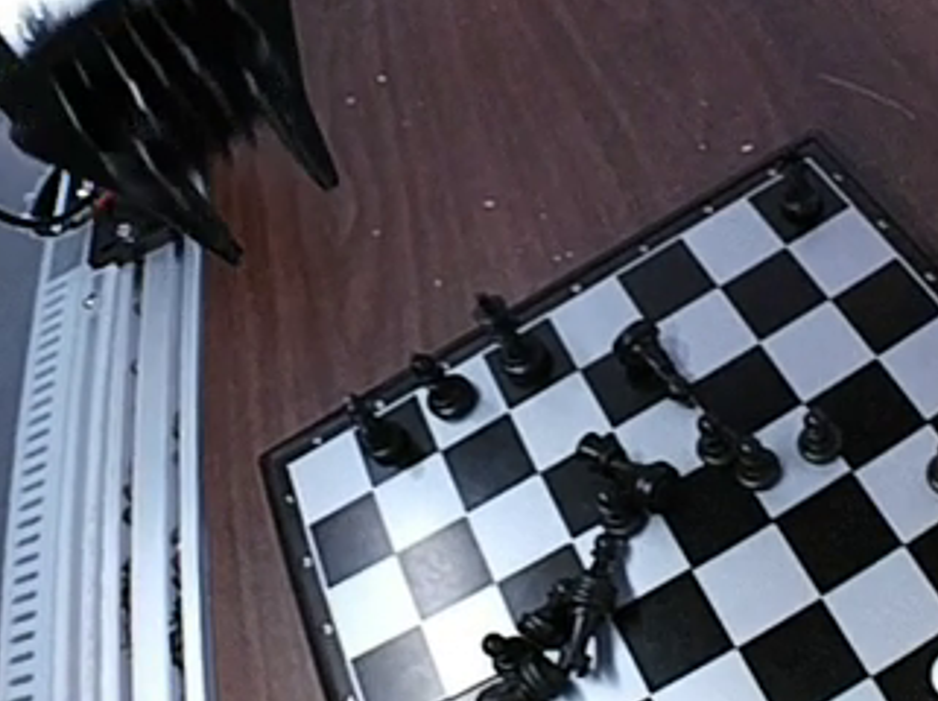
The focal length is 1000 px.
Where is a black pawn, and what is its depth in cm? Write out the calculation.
Location: (454, 398)
Edge pixels: (412, 358), (468, 414)
Span in the image = sqrt((468 - 412)**2 + (414 - 358)**2) = 79 px
True span ~ 3.1 cm
Depth = focal length * true span / span in the image = 1000 * 3.1 / 79 = 39.2 cm
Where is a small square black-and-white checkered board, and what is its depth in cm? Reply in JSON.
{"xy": [799, 606], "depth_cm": 29.6}
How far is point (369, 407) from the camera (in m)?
0.396
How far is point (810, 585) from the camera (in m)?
0.299
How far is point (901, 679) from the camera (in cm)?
26.8
